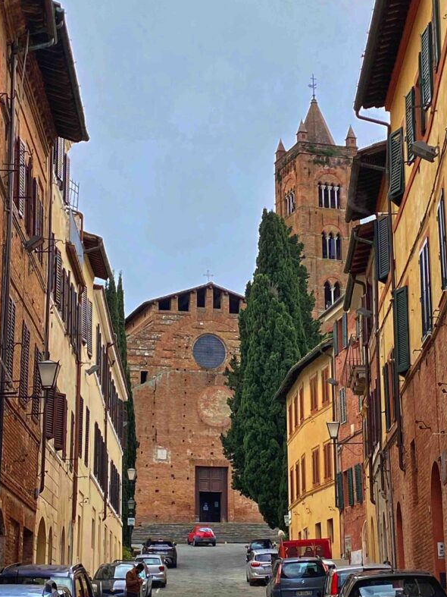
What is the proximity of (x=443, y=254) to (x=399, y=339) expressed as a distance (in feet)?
16.4

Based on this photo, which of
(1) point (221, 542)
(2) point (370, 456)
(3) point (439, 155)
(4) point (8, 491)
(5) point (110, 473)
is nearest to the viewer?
(3) point (439, 155)

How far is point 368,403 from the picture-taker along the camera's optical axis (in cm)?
3168

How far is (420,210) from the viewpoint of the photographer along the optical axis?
785 inches

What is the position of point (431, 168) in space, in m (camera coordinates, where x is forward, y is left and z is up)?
(18.34, -3.23, 2.02)

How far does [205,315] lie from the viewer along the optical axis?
78.7m

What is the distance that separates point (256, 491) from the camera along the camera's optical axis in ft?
179

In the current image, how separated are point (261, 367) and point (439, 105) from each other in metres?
40.2

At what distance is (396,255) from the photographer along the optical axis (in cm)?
2360

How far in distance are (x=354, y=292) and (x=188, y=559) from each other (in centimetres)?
2691

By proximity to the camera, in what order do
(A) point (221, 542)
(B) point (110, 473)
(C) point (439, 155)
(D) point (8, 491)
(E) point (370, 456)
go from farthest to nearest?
(A) point (221, 542) > (B) point (110, 473) > (E) point (370, 456) > (D) point (8, 491) > (C) point (439, 155)

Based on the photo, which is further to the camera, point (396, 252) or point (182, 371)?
point (182, 371)

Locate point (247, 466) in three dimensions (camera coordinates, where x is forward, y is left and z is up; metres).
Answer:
(54.63, -1.10, -7.73)

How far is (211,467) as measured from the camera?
77.2 m

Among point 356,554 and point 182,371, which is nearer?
point 356,554

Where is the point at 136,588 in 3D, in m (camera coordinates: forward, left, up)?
(24.55, 1.80, -6.00)

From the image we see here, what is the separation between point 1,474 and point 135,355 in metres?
58.6

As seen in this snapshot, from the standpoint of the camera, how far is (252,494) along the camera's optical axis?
180 ft

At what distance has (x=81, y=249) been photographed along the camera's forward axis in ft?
111

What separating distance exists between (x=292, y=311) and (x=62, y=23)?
38647 mm

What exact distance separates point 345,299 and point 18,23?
17.9m

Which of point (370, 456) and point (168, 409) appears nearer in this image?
point (370, 456)

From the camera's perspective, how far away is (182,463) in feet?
251
